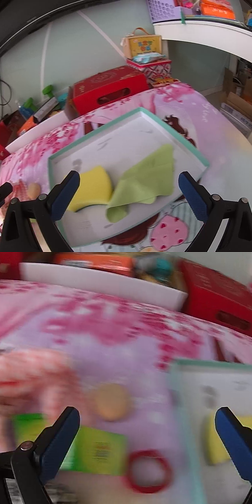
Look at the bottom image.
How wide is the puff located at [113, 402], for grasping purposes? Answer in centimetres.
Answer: 5.1 centimetres
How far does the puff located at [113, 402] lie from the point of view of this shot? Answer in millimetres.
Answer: 212 millimetres
